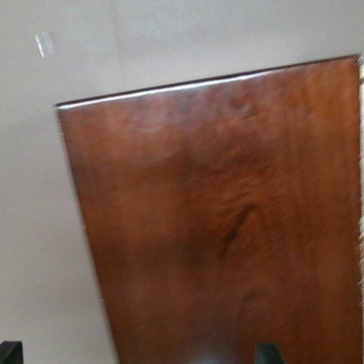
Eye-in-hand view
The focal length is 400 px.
Depth to the box at (223, 238), please.
Options: 20 cm | 37 cm

37 cm

I want to know how far the box at (223, 238) is from pixel (107, 232).
Options: 11 cm | 5 cm

11 cm

If I'm looking through this camera, how far away is pixel (152, 190)?
Options: 53 cm | 35 cm | 24 cm

35 cm

Which is the more distant of pixel (203, 363) and pixel (269, 28)?
Options: pixel (203, 363) | pixel (269, 28)

pixel (269, 28)

Depth of pixel (313, 198) from the viewer?
Options: 17 cm | 4 cm | 36 cm | 8 cm

36 cm

Guess how far pixel (362, 325) is from the lens.
Options: 74 cm | 39 cm | 21 cm

39 cm

For the log: distance between pixel (313, 198) and pixel (362, 325)?
Options: 7 cm | 15 cm

15 cm

Where along the depth axis is pixel (107, 232), counting from the camera?
Options: 37 cm | 8 cm | 17 cm

37 cm

